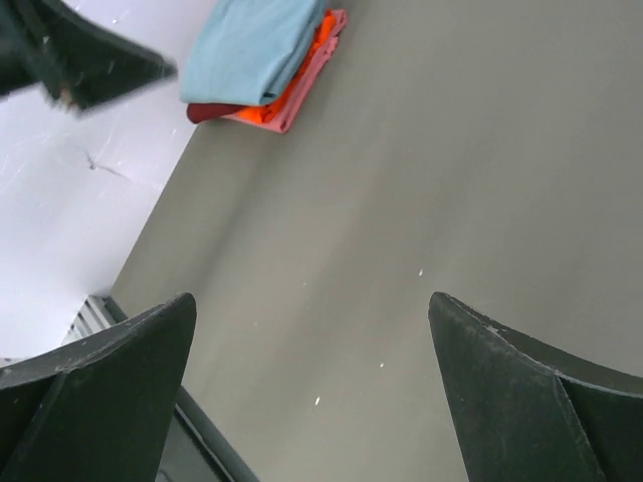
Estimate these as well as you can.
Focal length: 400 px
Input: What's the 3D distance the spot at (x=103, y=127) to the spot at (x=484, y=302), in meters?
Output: 0.747 meters
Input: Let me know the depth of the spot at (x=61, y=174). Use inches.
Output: 28.9 inches
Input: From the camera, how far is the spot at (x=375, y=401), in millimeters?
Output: 408 millimeters
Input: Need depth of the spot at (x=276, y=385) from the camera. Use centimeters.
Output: 48.7 centimeters
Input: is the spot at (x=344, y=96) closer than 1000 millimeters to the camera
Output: yes
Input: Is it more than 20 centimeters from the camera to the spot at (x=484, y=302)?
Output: yes
